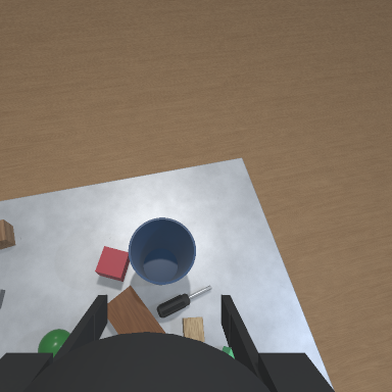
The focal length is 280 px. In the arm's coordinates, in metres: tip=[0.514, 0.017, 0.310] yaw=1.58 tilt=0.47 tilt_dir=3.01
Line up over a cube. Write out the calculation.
Cube: at (113, 263)
Where the gripper would land: (157, 320)
Gap right in the picture ≈ -0.071 m
Gap up in the picture ≈ 0.080 m
Picture right, in the arm's axes = (cos(yaw), sin(yaw)) = (cos(1.58), sin(1.58)) = (-0.009, 1.000)
Picture up, in the arm's axes = (-sin(yaw), cos(yaw)) = (-1.000, -0.009)
Move = gap right × picture right + gap up × picture up = -0.071 × (-0.009, 1.000) + 0.080 × (-1.000, -0.009) = (-0.079, -0.072) m
New position = tip + move = (0.514, 0.017) + (-0.079, -0.072) = (0.435, -0.055) m
Distance to move = √((-0.079)² + (-0.072)²) = 0.107 m
Lined up to begin with (within 0.02 m)? 0.107 ≥ 0.02, so no
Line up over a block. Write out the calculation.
Block: at (131, 314)
Where the gripper would land: (157, 320)
Gap right in the picture ≈ -0.038 m
Gap up in the picture ≈ 0.007 m
Picture right, in the arm's axes = (cos(yaw), sin(yaw)) = (cos(1.58), sin(1.58)) = (-0.009, 1.000)
Picture up, in the arm's axes = (-sin(yaw), cos(yaw)) = (-1.000, -0.009)
Move = gap right × picture right + gap up × picture up = -0.038 × (-0.009, 1.000) + 0.007 × (-1.000, -0.009) = (-0.007, -0.038) m
New position = tip + move = (0.514, 0.017) + (-0.007, -0.038) = (0.507, -0.021) m
Distance to move = √((-0.007)² + (-0.038)²) = 0.039 m
Lined up to begin with (within 0.02 m)? 0.039 ≥ 0.02, so no
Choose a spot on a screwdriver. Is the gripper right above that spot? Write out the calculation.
Screwdriver: at (179, 302)
Where the gripper would land: (157, 320)
Gap right in the picture ≈ 0.034 m
Gap up in the picture ≈ 0.026 m
Picture right, in the arm's axes = (cos(yaw), sin(yaw)) = (cos(1.58), sin(1.58)) = (-0.009, 1.000)
Picture up, in the arm's axes = (-sin(yaw), cos(yaw)) = (-1.000, -0.009)
Move = gap right × picture right + gap up × picture up = 0.034 × (-0.009, 1.000) + 0.026 × (-1.000, -0.009) = (-0.026, 0.034) m
New position = tip + move = (0.514, 0.017) + (-0.026, 0.034) = (0.488, 0.051) m
Distance to move = √((-0.026)² + 0.034²) = 0.043 m
Lined up (within 0.02 m)? 0.043 ≥ 0.02, so no
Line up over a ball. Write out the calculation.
Ball: at (53, 341)
Where the gripper would land: (157, 320)
Gap right in the picture ≈ -0.140 m
Gap up in the picture ≈ -0.027 m
Picture right, in the arm's axes = (cos(yaw), sin(yaw)) = (cos(1.58), sin(1.58)) = (-0.009, 1.000)
Picture up, in the arm's axes = (-sin(yaw), cos(yaw)) = (-1.000, -0.009)
Move = gap right × picture right + gap up × picture up = -0.140 × (-0.009, 1.000) + (-0.027) × (-1.000, -0.009) = (0.028, -0.140) m
New position = tip + move = (0.514, 0.017) + (0.028, -0.140) = (0.542, -0.123) m
Distance to move = √(0.028² + (-0.140)²) = 0.143 m
Lined up to begin with (within 0.02 m)? 0.143 ≥ 0.02, so no
